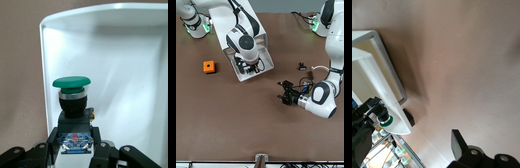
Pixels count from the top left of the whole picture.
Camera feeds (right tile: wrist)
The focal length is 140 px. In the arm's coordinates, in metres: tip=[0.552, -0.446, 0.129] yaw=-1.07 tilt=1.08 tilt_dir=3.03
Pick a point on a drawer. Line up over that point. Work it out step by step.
Drawer: pixel (398, 123)
Going straight down, the gripper lands at: (472, 78)
Offset right in the picture ≈ -0.131 m
Offset up in the picture ≈ -0.241 m
Picture right, in the arm's axes = (cos(yaw), sin(yaw)) = (cos(-1.07), sin(-1.07)) = (0.480, -0.877)
Picture up, in the arm's axes = (-sin(yaw), cos(yaw)) = (0.877, 0.480)
Move = offset right * picture right + offset up * picture up = -0.131 * (0.480, -0.877) + (-0.241) * (0.877, 0.480) = (-0.274, -0.001) m
Target = tip + move = (0.552, -0.446) + (-0.274, -0.001) = (0.278, -0.447) m
Length of the move = sqrt((-0.274)^2 + (-0.001)^2) = 0.274 m
Lined up before the move (within 0.02 m)? 0.274 >= 0.02, so no
